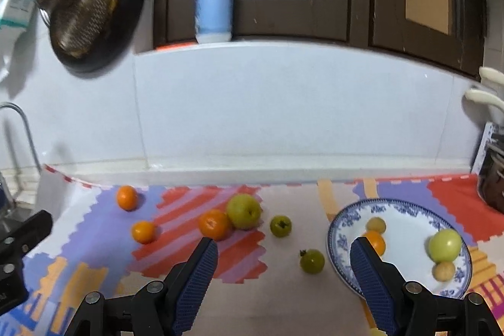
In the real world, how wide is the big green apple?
Looks like 47 mm.
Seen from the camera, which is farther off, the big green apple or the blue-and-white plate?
the blue-and-white plate
